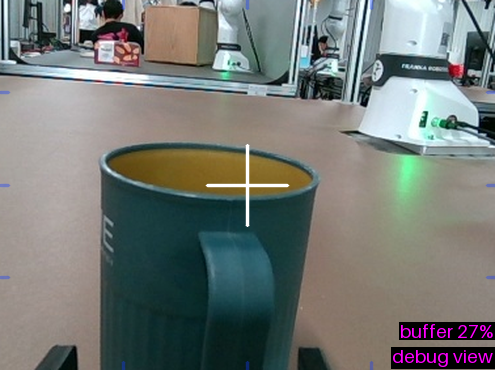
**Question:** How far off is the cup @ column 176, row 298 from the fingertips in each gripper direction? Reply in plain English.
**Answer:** Using the gripper's own axes, the move from the fingertips to the cup @ column 176, row 298 is 0.3 centimetres to the left, 2.5 centimetres up and 0.7 centimetres back.

